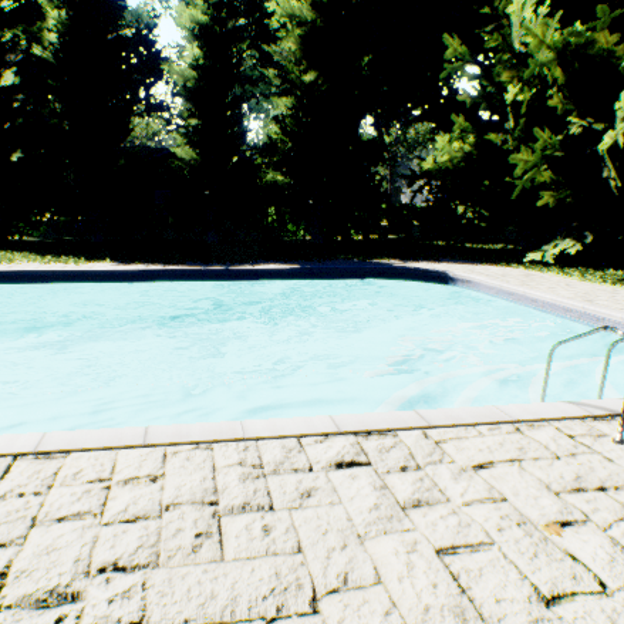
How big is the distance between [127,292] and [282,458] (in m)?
10.7

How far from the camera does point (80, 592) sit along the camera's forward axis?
7.30 feet

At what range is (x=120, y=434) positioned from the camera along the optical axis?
3684 mm

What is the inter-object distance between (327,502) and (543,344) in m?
9.28

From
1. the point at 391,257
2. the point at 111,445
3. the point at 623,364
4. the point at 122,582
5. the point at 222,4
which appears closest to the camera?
the point at 122,582

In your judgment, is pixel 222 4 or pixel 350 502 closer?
pixel 350 502

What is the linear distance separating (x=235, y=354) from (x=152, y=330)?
2.69 metres

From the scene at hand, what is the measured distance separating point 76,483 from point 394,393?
7.33 metres

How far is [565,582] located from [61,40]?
22.1 m

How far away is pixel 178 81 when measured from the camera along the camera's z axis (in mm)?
19693

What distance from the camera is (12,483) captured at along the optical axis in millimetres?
2993

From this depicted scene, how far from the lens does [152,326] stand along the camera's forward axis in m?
13.2

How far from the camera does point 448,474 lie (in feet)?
11.8

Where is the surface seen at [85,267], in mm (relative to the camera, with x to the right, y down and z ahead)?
(-6763, -1312, 12786)

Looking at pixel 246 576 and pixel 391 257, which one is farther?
pixel 391 257

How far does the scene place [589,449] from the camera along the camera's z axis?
13.5 ft

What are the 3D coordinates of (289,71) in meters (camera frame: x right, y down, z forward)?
(-1.11, -10.66, 20.08)

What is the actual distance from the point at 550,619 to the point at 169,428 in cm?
283

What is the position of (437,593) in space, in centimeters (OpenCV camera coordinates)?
(63, 146, 248)

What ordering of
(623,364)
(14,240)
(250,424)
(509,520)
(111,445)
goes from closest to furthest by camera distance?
(509,520)
(111,445)
(250,424)
(623,364)
(14,240)

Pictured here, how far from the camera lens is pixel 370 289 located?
582 inches

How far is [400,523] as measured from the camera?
9.79 ft

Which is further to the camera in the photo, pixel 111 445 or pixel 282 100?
pixel 282 100
